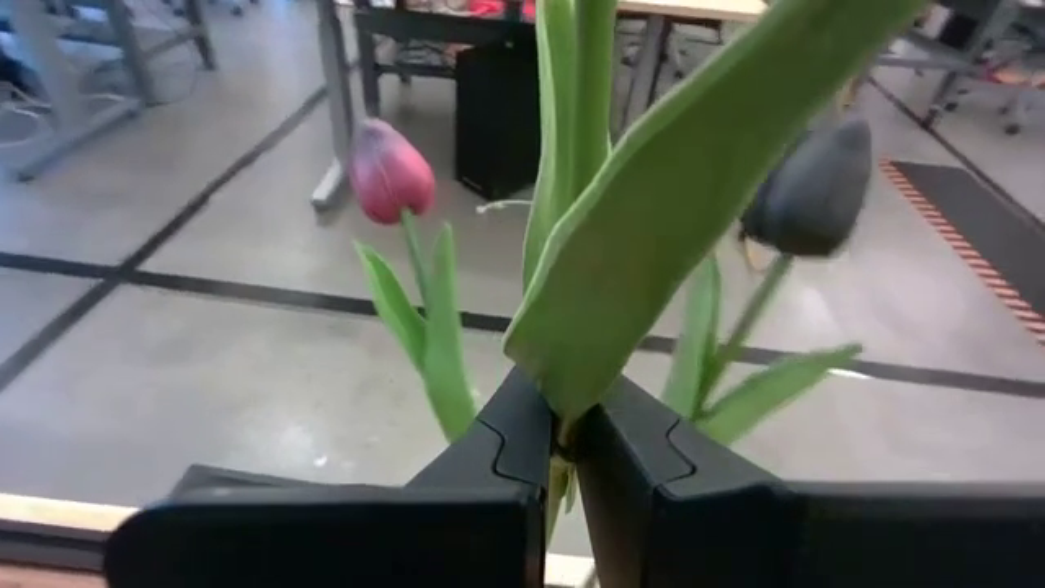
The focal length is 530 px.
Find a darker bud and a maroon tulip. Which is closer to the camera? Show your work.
Darker bud: pixel (810, 187), depth ≈ 14.5 cm
Maroon tulip: pixel (392, 169), depth ≈ 21.4 cm
Comparison: 14.5 < 21.4
Closer: darker bud
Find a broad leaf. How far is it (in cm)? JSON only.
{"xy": [686, 180], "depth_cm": 7.6}
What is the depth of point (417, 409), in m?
1.431
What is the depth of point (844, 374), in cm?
163.2
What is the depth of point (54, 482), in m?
1.204
